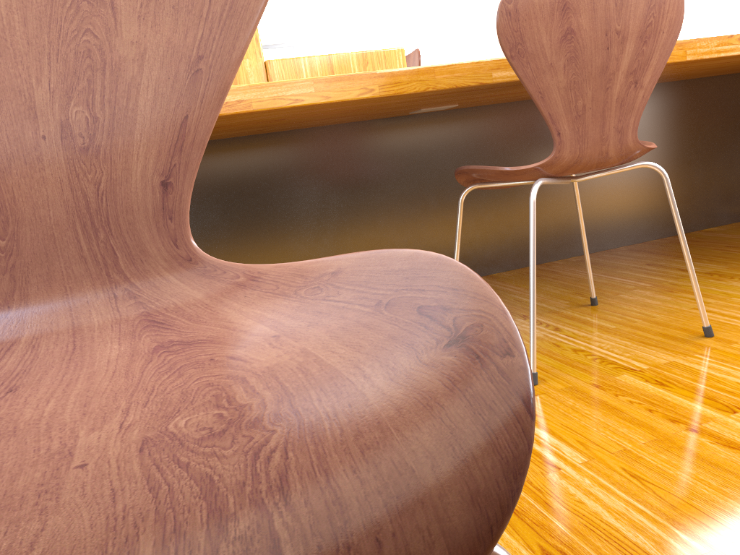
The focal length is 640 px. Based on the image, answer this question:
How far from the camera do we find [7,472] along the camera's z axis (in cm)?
21

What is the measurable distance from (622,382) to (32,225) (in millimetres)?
1013

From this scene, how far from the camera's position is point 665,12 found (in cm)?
117

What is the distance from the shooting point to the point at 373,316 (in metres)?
0.29

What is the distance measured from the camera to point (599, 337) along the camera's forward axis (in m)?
1.39

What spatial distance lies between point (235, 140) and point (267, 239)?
0.99 ft

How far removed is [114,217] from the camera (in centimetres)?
39

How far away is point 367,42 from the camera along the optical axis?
22.1 ft

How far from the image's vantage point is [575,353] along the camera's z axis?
4.28 ft

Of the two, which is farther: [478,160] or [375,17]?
[375,17]

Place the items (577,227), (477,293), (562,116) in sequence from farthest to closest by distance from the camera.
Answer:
(577,227) > (562,116) > (477,293)

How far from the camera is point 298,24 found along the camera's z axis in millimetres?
6482

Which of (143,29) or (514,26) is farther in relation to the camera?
(514,26)

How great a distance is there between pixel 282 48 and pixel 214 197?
507 cm

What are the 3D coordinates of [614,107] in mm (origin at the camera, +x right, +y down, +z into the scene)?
(451, -314, 1181)

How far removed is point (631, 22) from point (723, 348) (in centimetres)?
63

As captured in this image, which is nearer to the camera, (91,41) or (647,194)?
(91,41)

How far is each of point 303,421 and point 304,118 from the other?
1.38 m

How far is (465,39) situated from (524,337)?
6117 millimetres

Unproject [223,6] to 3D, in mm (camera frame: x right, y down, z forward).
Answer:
(-93, -172, 407)

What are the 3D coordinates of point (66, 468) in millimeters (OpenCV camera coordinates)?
(-97, 61, 206)

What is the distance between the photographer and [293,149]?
191cm

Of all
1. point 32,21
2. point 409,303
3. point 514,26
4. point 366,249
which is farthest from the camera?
point 366,249
